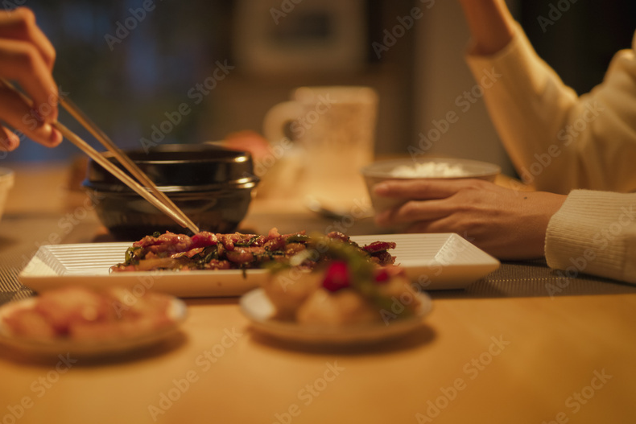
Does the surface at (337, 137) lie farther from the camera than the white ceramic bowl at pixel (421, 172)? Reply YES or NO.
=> YES.
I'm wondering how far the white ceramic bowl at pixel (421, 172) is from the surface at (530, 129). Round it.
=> My estimate is 13 centimetres.
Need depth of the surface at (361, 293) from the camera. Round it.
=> Maybe 47 centimetres.
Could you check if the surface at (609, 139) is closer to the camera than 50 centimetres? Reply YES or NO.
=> NO.
